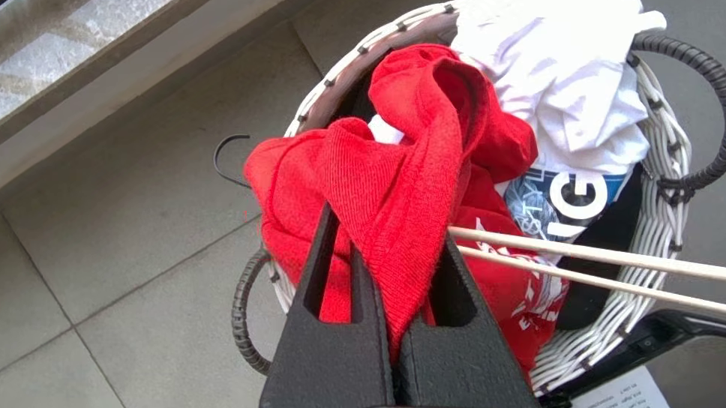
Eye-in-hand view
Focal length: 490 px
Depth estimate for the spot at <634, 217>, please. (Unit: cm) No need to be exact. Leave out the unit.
46

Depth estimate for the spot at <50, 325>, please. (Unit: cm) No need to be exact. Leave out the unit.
84

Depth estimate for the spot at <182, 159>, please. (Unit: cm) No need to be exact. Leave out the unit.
80

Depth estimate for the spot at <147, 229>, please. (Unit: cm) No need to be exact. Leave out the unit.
81

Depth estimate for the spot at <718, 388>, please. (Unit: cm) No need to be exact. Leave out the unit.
55

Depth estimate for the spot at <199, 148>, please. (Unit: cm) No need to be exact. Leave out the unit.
80

